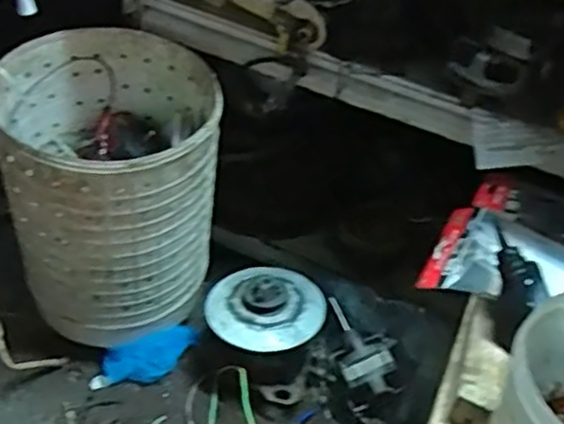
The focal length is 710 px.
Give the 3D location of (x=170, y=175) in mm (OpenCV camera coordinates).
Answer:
(-120, -40, 765)

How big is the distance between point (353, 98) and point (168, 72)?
247mm

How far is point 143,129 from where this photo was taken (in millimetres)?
947

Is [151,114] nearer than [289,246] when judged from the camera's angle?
Yes

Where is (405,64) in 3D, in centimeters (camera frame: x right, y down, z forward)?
(14.9, -17.8, 84.7)

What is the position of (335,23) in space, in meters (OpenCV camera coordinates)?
(0.063, -0.222, 0.825)

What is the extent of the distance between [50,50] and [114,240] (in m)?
0.259

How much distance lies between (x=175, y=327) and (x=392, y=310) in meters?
0.302

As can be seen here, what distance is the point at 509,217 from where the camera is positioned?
29.22 inches

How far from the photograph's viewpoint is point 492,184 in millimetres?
786

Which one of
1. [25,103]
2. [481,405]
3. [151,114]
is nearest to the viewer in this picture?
[481,405]

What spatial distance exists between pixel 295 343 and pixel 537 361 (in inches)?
15.08

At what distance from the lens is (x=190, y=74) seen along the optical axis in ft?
2.924

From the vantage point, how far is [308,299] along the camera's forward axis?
3.089 feet

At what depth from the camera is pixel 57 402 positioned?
93.2 centimetres

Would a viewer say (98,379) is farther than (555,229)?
Yes

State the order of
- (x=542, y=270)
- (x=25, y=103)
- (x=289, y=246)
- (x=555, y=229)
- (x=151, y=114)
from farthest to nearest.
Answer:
1. (x=289, y=246)
2. (x=151, y=114)
3. (x=25, y=103)
4. (x=555, y=229)
5. (x=542, y=270)

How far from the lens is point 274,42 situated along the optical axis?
32.84 inches

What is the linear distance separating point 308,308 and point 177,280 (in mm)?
174

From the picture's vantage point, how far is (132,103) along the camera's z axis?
3.133ft

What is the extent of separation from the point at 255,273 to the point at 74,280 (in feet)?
0.803

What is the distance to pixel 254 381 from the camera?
0.923 metres

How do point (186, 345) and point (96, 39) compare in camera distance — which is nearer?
point (96, 39)
